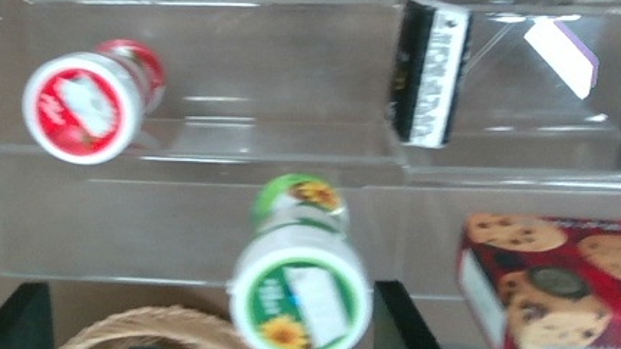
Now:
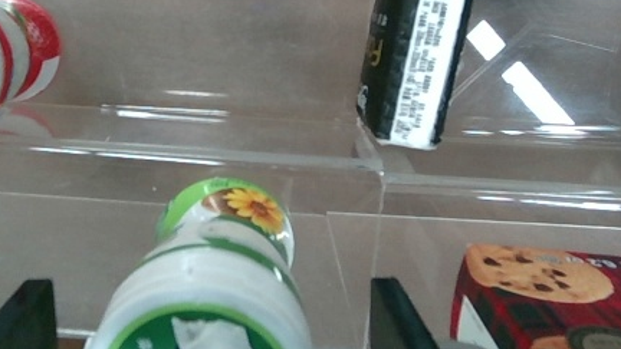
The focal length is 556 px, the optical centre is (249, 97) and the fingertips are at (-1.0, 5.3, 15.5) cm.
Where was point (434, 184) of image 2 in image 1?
[444, 172]
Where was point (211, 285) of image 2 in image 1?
[306, 247]
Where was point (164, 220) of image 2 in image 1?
[262, 205]
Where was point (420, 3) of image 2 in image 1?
[429, 48]
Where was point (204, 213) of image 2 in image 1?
[290, 200]
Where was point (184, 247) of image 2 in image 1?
[285, 225]
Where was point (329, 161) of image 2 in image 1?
[368, 159]
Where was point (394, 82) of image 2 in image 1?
[412, 103]
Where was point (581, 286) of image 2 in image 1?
[541, 240]
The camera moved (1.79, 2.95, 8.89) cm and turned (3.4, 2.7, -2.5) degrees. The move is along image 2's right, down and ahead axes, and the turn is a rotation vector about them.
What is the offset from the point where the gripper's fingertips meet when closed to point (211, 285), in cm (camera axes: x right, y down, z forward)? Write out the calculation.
Same point in image 1: (306, 247)
Lens distortion: small
Corrected for the turn = (306, 247) rotated by (-3.4, -2.7, 2.5) degrees = (273, 284)
Shift in x = 273 - 211 = 62 px
Pixels from centre = 273 - 249 = 24 px
Depth = (focal length × move right - pixels from centre × move ahead) / shift = (556 × 1.79 - 24 × 8.89) / 62 = (995.24 - 213.36) / 62 = 781.88 / 62 = 12.6 cm
Right of the camera = (x - centre x) × depth / focal length = (211 - 249) × 12.6 / 556 = -0.9 cm
Down from the camera = (y - centre y) × depth / focal length = (285 - 97) × 12.6 / 556 = 4.3 cm
From the fingertips = (right, down, depth) - fingertips = (-0.9, 4.3, 12.6) - (-1.0, 5.3, 15.5) = (0.1, -1.0, -2.9) cm
Would the fingertips close on that exact spot? maybe
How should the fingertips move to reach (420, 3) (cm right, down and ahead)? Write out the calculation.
Same point in image 1: (429, 48)
Lens distortion: small
Corrected for the turn = (429, 48) rotated by (-3.4, -2.7, 2.5) degrees = (401, 89)
Shift in y = 89 - 3 = 86 px
Pixels from centre = 89 - 97 = -8 px
Depth = (focal length × move down - pixels from centre × move ahead) / shift = (556 × 2.95 - (-8) × 8.89) / 86 = (1640.2 - (-71.12)) / 86 = 1711.32 / 86 = 19.9 cm
Right of the camera = (x - centre x) × depth / focal length = (420 - 249) × 19.9 / 556 = 6.1 cm
Down from the camera = (y - centre y) × depth / focal length = (3 - 97) × 19.9 / 556 = -3.4 cm
From the fingertips = (right, down, depth) - fingertips = (6.1, -3.4, 19.9) - (-1.0, 5.3, 15.5) = (7.1, -8.7, 4.4) cm
Would the fingertips close on that exact spot? no
